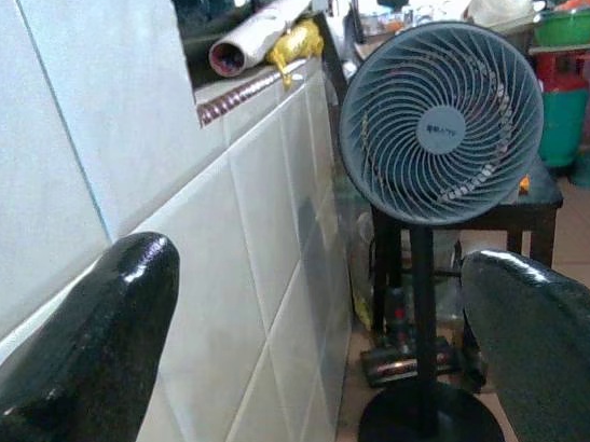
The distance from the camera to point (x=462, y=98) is 55.7 cm.
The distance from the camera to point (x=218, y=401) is 38.2 cm.
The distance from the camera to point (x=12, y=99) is 19.5 cm.
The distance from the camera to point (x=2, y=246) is 18.8 cm.
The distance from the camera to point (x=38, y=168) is 20.7 cm.
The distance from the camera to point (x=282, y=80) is 62.8 cm.
